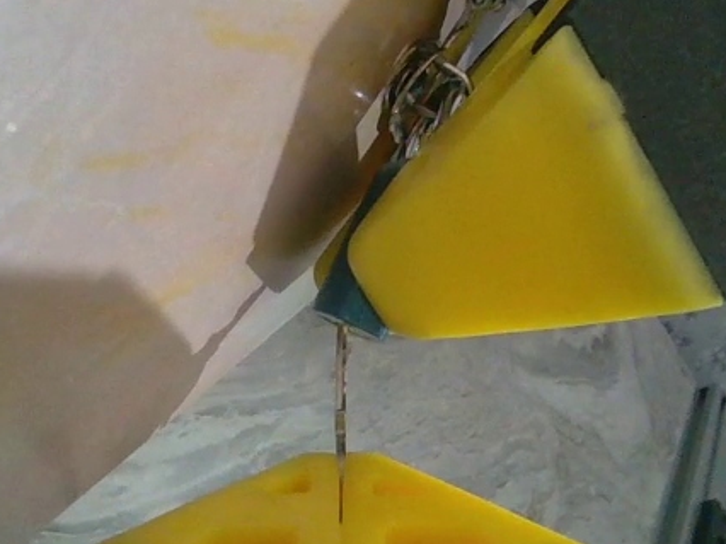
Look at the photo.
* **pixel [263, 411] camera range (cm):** 24.6
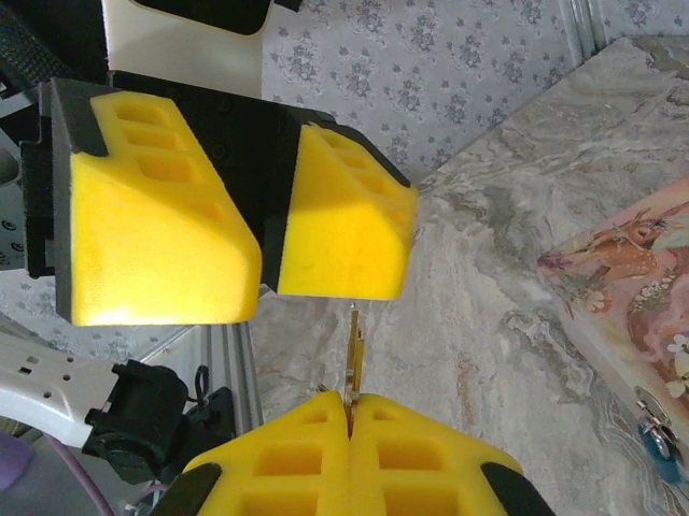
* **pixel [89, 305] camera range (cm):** 7.7
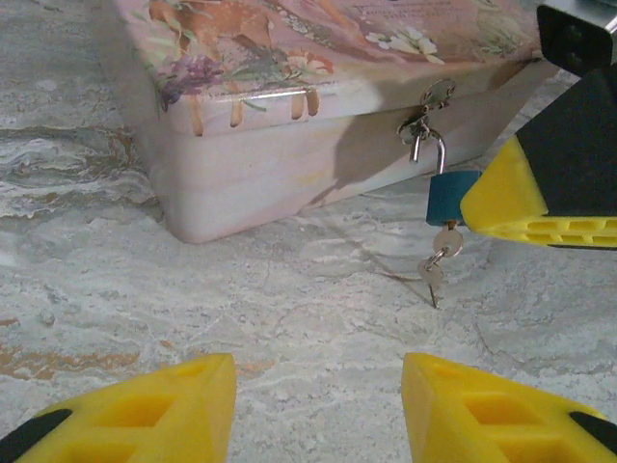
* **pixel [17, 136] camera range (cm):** 19.4
